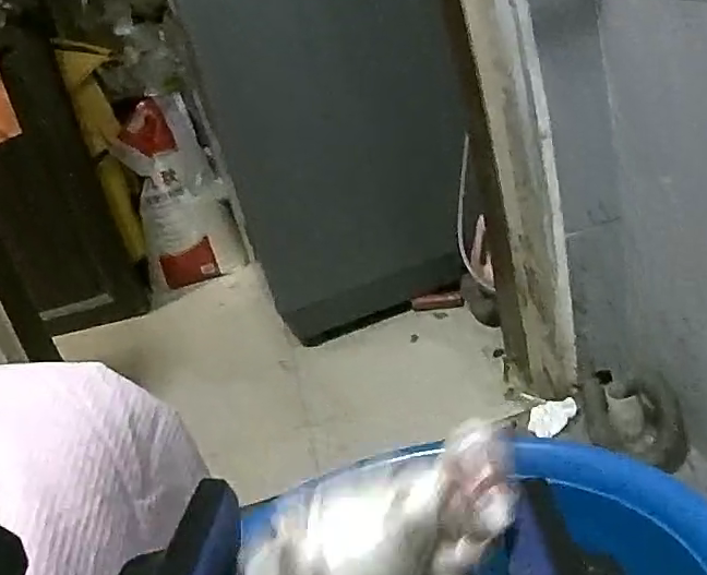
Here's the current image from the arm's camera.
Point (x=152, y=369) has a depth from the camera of 137.9cm.
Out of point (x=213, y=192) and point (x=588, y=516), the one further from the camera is point (x=213, y=192).
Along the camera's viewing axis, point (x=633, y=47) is 67.2cm out.
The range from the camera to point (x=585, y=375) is 94.0cm.
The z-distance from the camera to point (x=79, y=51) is 146.9cm.
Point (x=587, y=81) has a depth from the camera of 75.4cm.
